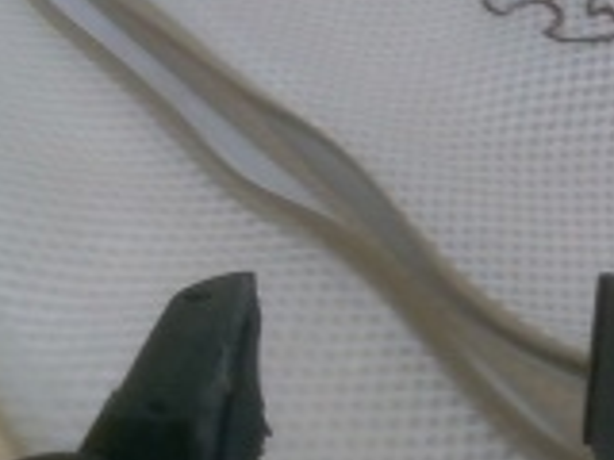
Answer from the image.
Is point (174, 124) more in the foreground than point (324, 446)?
=> no
Is point (573, 86) more in the foreground than point (94, 412)?
=> no
Is point (74, 132) more in the foreground than point (17, 412)?
=> no
Estimate the distance between the camera and point (24, 116). Reply in plain English.
=> Looking through the camera, point (24, 116) is about 0.212m away.
